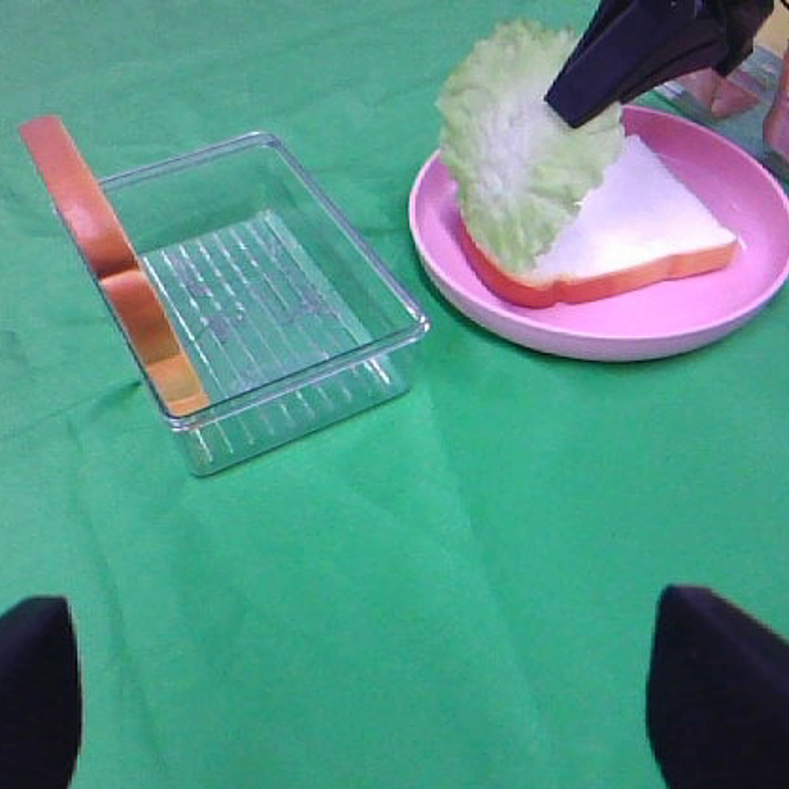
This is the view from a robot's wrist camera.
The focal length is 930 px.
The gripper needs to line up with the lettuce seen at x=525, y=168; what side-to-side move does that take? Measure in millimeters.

right: 87 mm

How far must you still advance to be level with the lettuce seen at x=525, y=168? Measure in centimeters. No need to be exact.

37 cm

